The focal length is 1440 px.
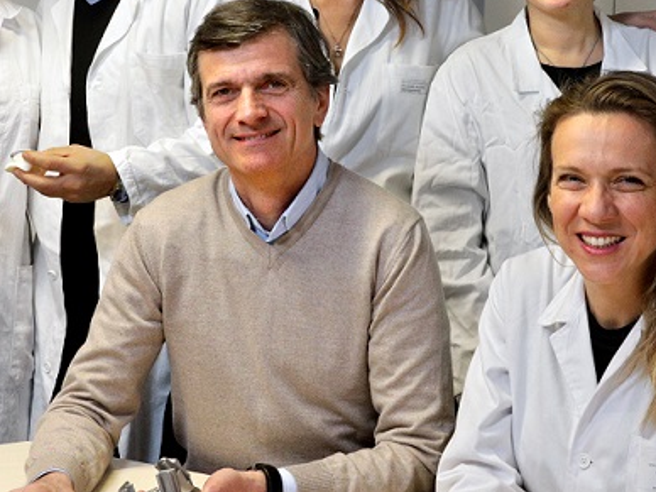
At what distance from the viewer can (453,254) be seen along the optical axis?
9.09 ft

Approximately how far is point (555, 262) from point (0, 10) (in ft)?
4.89

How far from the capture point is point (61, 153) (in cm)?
270

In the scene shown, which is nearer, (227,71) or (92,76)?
(227,71)

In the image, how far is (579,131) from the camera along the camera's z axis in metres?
1.89

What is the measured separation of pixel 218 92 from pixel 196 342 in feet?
1.29

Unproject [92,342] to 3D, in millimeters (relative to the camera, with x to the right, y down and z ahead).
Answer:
(-367, 150, 2266)

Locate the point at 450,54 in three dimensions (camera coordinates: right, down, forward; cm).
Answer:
(25, -39, 295)

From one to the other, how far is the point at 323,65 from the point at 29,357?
1.11 m

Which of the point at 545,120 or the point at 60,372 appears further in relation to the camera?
the point at 60,372

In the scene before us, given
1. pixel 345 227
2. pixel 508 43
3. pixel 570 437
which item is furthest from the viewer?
pixel 508 43

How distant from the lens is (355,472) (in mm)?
2059

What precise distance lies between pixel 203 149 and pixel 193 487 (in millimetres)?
976

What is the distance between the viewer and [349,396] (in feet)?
7.31

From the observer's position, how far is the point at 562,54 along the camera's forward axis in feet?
9.23

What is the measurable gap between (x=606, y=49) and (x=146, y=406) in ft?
3.65

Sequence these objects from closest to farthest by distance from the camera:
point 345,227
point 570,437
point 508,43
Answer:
point 570,437 → point 345,227 → point 508,43

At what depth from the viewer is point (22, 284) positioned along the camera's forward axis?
303 cm

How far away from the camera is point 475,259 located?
277cm

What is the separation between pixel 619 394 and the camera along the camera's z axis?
187 centimetres

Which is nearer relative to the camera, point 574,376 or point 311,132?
point 574,376

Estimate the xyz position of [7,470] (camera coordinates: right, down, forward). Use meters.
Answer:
(-0.48, 0.34, 2.21)
